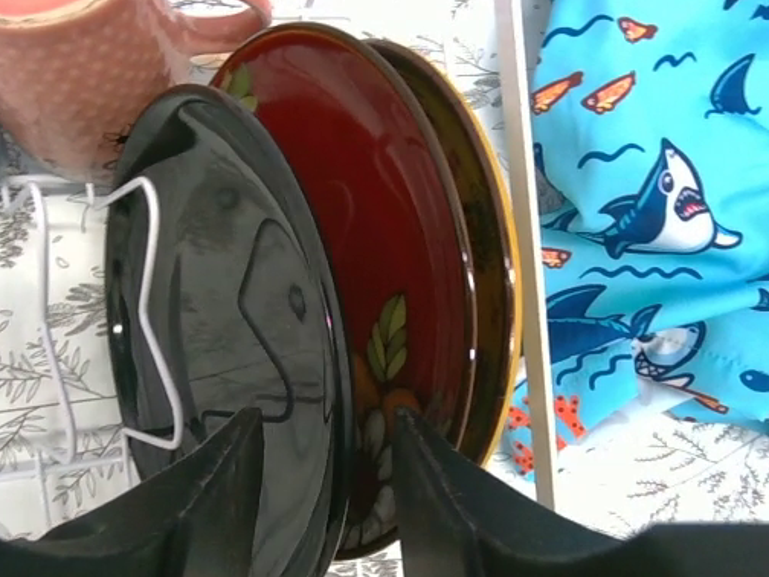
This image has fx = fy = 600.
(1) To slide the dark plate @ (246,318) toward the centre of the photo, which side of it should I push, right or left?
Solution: left
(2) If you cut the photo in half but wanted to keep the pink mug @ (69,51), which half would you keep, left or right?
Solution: left
